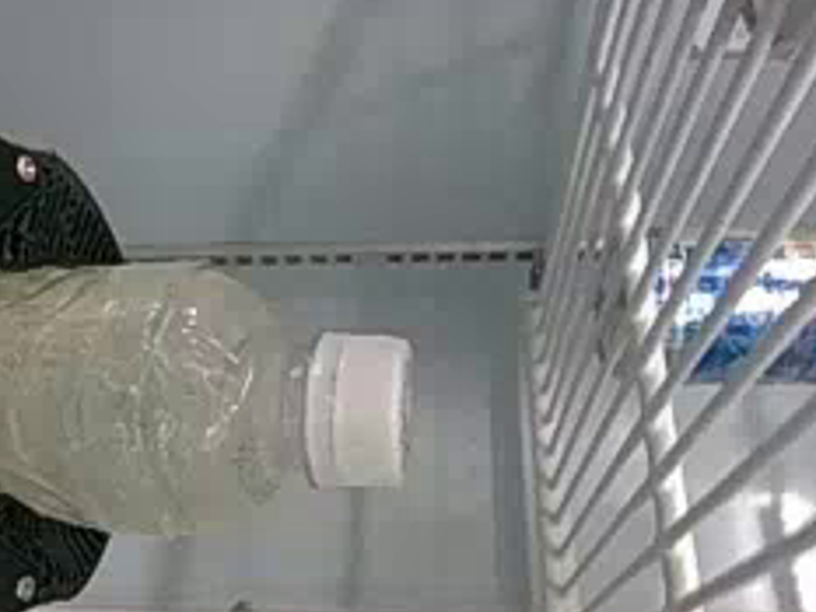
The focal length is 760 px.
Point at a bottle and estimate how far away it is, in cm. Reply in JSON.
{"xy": [99, 389], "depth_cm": 13.5}
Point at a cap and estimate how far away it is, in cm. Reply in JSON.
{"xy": [358, 396], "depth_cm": 14.0}
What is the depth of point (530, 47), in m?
0.294
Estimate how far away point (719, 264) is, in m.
0.238
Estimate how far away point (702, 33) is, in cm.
18.0
